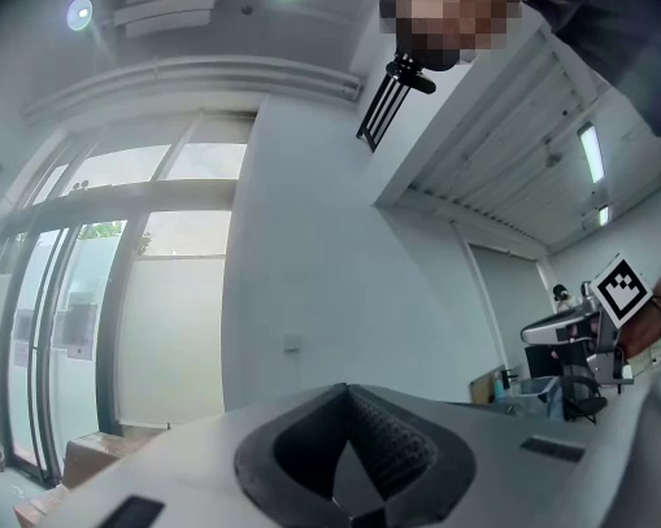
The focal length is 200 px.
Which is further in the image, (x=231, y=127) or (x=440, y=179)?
(x=231, y=127)

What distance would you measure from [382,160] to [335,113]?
1.800 metres

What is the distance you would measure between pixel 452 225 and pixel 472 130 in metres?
1.166

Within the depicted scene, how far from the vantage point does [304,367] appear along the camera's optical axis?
99.2cm

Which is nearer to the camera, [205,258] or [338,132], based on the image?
[205,258]

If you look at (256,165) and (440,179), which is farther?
(440,179)

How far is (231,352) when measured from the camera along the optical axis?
91.0cm

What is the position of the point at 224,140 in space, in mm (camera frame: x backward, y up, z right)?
(-2281, 1671, -1424)

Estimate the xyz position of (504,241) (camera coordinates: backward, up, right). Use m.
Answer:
(-2.705, 0.470, 3.017)

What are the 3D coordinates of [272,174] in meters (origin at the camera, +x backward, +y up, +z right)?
(-1.637, 0.788, -0.512)

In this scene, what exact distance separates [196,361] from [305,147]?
2.188 meters

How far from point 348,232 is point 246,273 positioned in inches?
32.74

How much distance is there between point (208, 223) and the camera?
63.54 inches

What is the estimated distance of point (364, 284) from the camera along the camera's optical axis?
1.372 meters

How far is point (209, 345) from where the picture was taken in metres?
1.150

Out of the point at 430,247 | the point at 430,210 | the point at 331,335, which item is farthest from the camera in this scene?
the point at 430,210

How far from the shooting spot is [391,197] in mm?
1758

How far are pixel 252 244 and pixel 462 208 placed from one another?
2.577 m

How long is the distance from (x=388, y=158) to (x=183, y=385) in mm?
2324

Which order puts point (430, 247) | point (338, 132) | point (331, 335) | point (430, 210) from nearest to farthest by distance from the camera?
1. point (331, 335)
2. point (430, 247)
3. point (430, 210)
4. point (338, 132)

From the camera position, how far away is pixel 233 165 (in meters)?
2.052

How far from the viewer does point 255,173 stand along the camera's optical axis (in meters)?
1.589

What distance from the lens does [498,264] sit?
2.524 metres
